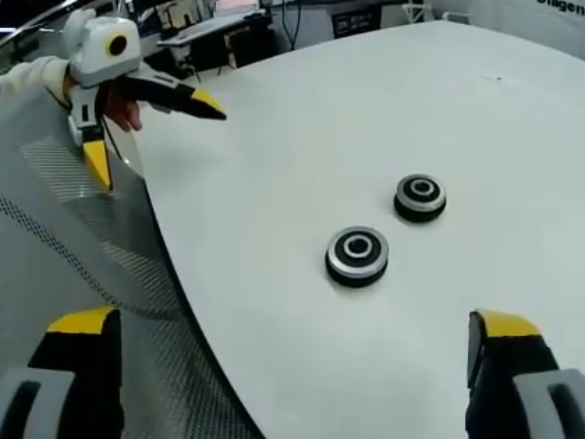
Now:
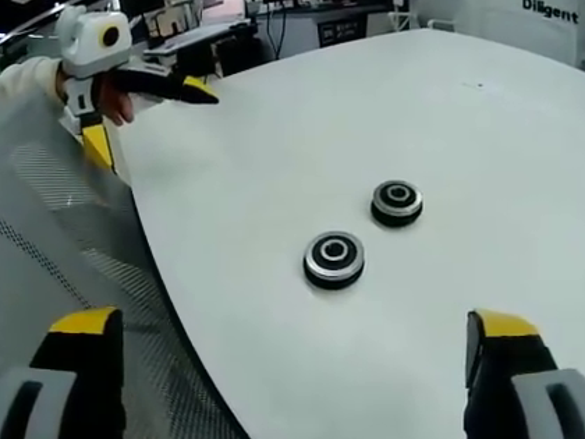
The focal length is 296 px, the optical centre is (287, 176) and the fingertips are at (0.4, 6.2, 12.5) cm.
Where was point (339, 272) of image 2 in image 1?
[362, 269]
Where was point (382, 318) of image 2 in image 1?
[404, 317]
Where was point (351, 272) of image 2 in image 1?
[375, 269]
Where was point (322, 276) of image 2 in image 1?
[345, 273]
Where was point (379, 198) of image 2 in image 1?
[403, 192]
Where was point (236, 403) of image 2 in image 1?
[249, 400]
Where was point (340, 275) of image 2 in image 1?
[363, 273]
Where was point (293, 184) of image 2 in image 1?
[312, 178]
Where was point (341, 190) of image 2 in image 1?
[361, 183]
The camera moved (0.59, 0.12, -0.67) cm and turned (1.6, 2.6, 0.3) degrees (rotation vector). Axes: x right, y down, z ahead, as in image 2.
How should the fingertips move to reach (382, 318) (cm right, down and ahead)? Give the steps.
Same point in image 1: (404, 317)
Lens distortion: too large to triangulate
Estimated depth ≈ 16.8 cm
Right of the camera ≈ 6.1 cm
Down from the camera ≈ 9.2 cm
From the fingertips = (right, down, depth) − fingertips = (6.1, 9.2, 16.8) − (0.4, 6.2, 12.5) = (5.7, 3.0, 4.3) cm
Between the fingers? no
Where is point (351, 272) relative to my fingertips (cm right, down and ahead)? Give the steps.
Same point in image 1: (375, 269)
Lens distortion: too large to triangulate
Estimated depth ≈ 18.6 cm
Right of the camera ≈ 4.3 cm
Down from the camera ≈ 6.4 cm
From the fingertips = (right, down, depth) − fingertips = (4.3, 6.4, 18.6) − (0.4, 6.2, 12.5) = (3.9, 0.2, 6.1) cm
Between the fingers? no
